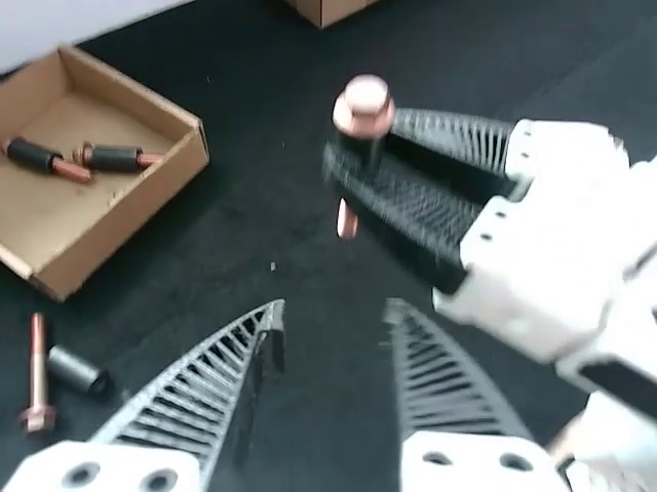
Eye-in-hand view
Input: Which would the camera see as farther away: the spot at pixel column 24, row 384 or the spot at pixel column 556, row 115?
Output: spot at pixel column 556, row 115
Input: distance from camera to the spot at pixel column 374, row 100, in centimeters?
Output: 18.4
Input: Between the spot at pixel column 130, row 158 and the spot at pixel column 417, row 362, which is at greater depth?
Output: spot at pixel column 130, row 158
Input: The spot at pixel column 109, row 269 is how far from the camera, in centimeters?
Output: 37.6
Input: How far is the spot at pixel column 150, row 117 from me, looking through this camera, in centimeters?
Output: 45.7
Input: If I drew a straight line from the spot at pixel column 109, row 269 to the spot at pixel column 374, row 100, how long would it be, in centimeters?
Output: 28.5
